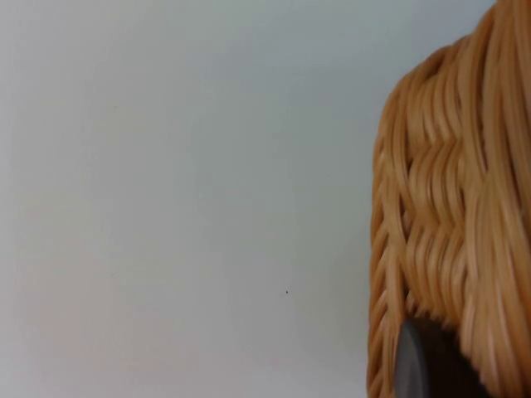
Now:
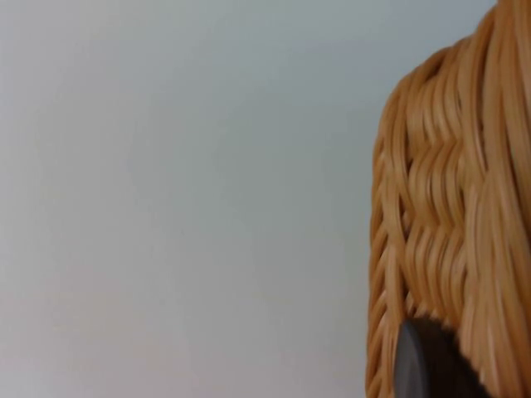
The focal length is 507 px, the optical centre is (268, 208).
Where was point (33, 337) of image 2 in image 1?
out of view
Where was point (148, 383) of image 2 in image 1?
[88, 272]
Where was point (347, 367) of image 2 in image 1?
[303, 252]
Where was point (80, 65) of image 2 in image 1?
out of view
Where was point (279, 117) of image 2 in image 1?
out of view
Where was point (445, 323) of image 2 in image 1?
on the gripper
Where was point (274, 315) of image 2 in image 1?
[225, 200]
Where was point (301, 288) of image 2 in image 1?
[254, 172]
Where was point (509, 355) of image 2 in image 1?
on the gripper
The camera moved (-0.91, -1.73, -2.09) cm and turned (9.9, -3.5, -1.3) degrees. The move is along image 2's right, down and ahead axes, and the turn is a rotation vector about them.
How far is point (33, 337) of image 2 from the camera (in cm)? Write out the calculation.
Match in image 1: out of view, so can't triangulate
Depth by eye: about 21.8 cm
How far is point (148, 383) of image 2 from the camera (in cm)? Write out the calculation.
Match in image 1: (88, 272)
Lens distortion: small
Without the rotation = (88, 272) rotated by (-9.9, 3.5, 1.3) degrees = (114, 358)
Shift in x = 114 - 148 = -34 px
Pixels from centre = 114 - 268 = -154 px
Depth = (focal length * move right - pixels from centre * move ahead) / shift = (507 * (-0.91) - (-154) * (-2.09)) / (-34) = (-461.37 - 321.86) / (-34) = -783.23 / (-34) = 23.0 cm
